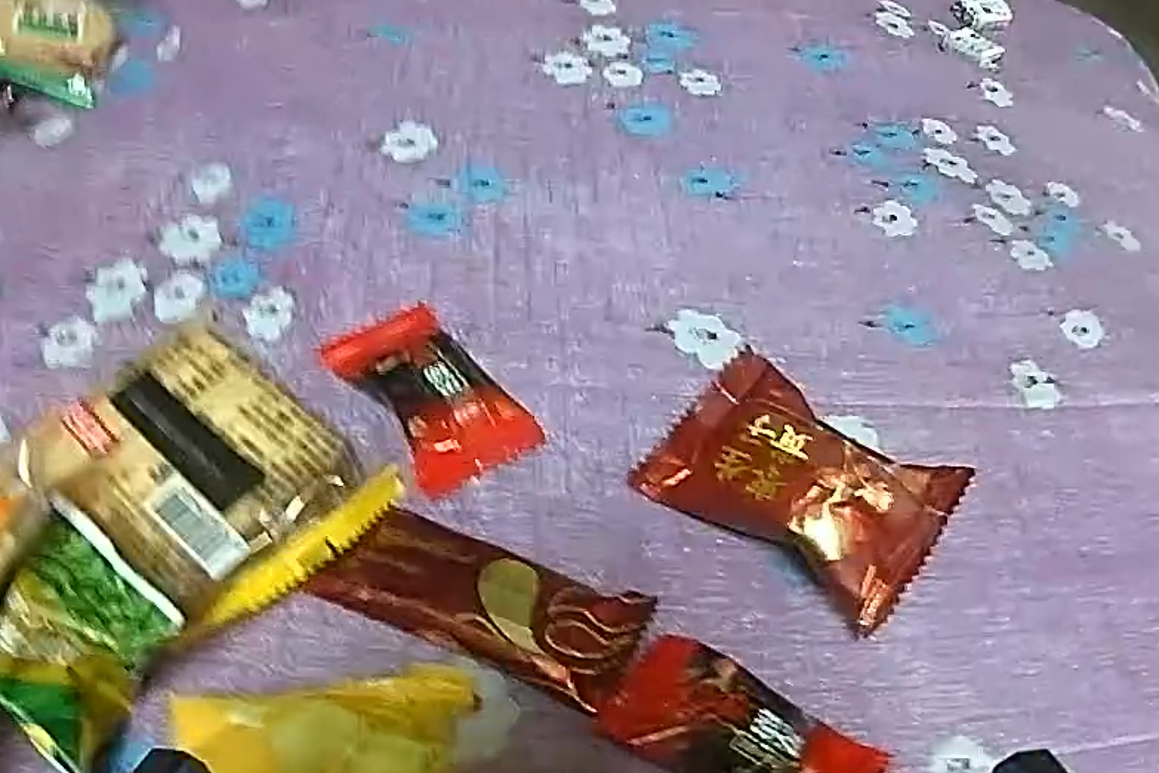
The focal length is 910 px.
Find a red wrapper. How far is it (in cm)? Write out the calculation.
Position in the image: (748, 458)
Edge pixels: (691, 407), (925, 557)
Apparent span = √((925 - 691)² + (557 - 407)²) = 278 px
Physical span ≈ 7.5 cm
Depth = focal length × physical span / apparent span = 910 × 7.5 / 278 = 24.6 cm
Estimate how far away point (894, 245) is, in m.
0.32
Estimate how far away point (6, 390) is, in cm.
24.8
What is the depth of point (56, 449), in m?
0.22
